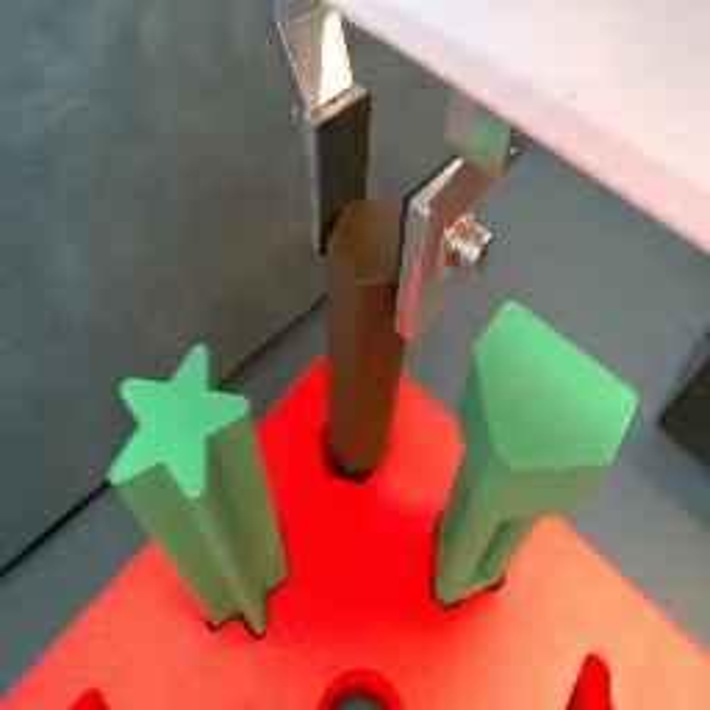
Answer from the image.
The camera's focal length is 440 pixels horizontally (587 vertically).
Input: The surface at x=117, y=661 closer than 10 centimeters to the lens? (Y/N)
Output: N
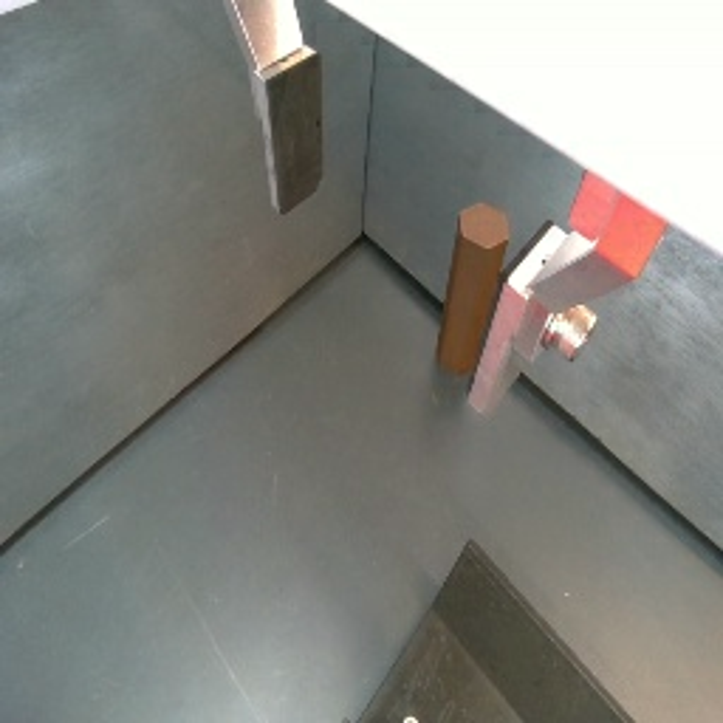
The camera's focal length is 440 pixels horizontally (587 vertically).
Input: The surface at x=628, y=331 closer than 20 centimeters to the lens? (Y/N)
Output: N
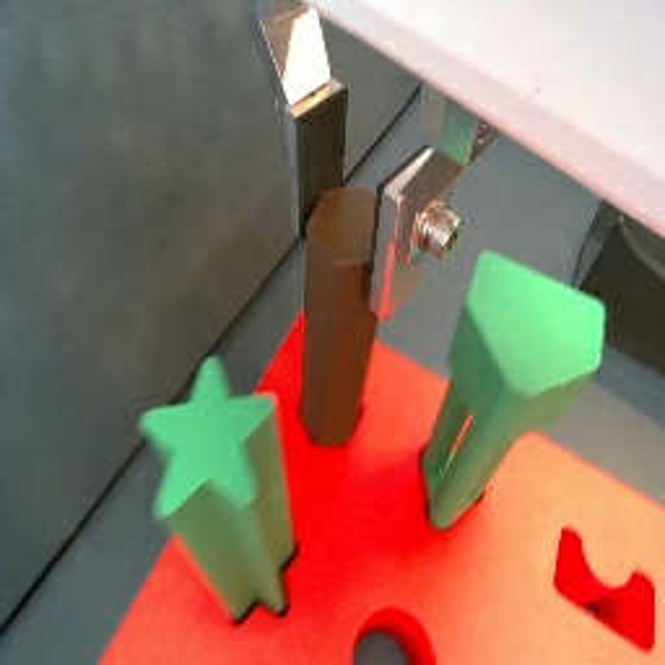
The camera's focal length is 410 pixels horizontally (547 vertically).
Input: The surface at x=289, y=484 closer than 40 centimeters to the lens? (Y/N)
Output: Y
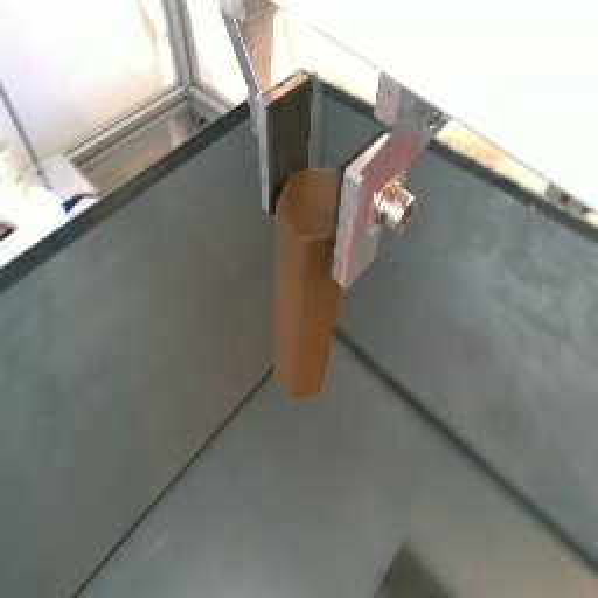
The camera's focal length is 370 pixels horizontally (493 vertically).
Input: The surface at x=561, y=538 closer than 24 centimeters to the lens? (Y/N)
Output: N
